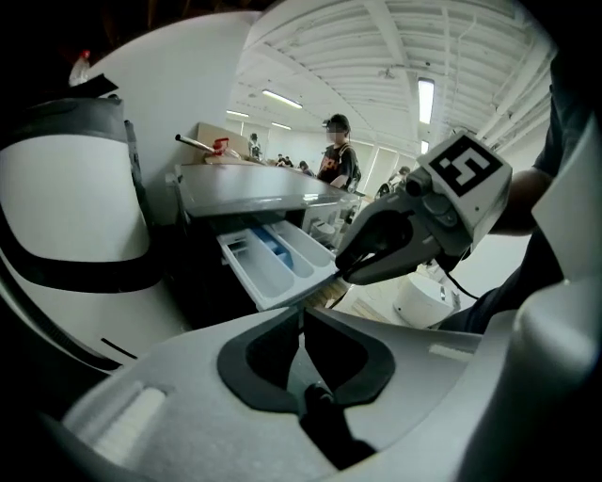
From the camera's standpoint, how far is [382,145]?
14.354 feet

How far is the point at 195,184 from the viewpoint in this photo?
28.9cm

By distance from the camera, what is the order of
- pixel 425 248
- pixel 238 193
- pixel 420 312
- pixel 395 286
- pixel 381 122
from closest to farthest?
pixel 425 248 < pixel 238 193 < pixel 420 312 < pixel 395 286 < pixel 381 122

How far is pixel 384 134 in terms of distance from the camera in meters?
3.696

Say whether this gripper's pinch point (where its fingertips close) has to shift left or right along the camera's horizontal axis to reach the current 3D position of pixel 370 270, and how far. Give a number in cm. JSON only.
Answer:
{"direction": "right", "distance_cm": 6.3}

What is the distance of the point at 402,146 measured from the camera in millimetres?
3905

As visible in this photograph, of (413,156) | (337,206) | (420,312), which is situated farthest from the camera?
(413,156)

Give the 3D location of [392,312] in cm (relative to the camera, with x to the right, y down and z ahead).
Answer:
(116.3, 94.7, 151.0)

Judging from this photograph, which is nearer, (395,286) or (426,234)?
(426,234)

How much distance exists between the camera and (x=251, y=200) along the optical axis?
0.873ft

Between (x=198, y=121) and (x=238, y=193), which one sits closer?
(x=238, y=193)

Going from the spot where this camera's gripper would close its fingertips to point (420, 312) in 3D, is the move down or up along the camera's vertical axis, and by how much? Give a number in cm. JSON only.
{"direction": "down", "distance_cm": 79.0}

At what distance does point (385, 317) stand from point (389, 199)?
6.051 ft

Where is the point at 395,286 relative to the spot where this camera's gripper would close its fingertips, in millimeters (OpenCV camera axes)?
(1494, 726, 1855)

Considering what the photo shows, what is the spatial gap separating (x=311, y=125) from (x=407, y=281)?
5.769m

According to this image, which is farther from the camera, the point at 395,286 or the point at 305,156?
the point at 305,156

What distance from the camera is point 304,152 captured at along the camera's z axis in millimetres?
4911

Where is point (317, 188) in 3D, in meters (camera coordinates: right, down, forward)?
(0.060, -0.184, 0.512)

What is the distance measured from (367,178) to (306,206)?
5729 mm

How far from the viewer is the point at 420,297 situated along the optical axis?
1232 millimetres

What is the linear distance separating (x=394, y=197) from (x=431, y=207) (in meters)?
0.048

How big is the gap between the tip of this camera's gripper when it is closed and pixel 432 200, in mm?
157

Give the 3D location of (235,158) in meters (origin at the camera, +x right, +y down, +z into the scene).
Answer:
(-0.458, -0.553, 0.866)

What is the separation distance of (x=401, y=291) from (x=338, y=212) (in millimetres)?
1744

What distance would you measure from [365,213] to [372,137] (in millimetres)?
6196

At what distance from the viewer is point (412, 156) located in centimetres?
401.0

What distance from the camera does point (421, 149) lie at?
10.507 feet
